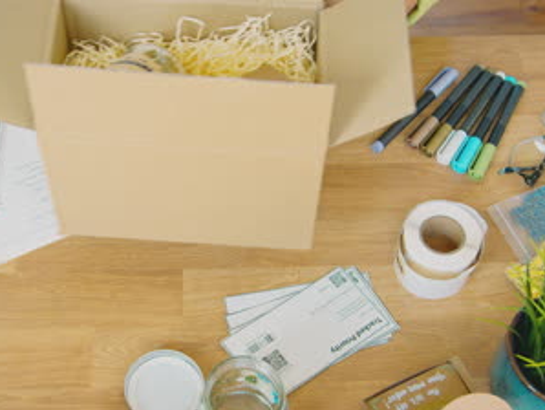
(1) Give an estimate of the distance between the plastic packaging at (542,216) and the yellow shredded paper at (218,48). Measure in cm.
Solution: 44.1 cm
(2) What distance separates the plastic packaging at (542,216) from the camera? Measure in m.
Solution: 1.486 m
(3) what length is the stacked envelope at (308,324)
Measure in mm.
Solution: 198 mm
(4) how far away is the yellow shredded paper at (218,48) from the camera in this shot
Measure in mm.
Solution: 1475 mm
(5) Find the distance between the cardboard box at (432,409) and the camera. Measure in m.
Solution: 1.374 m
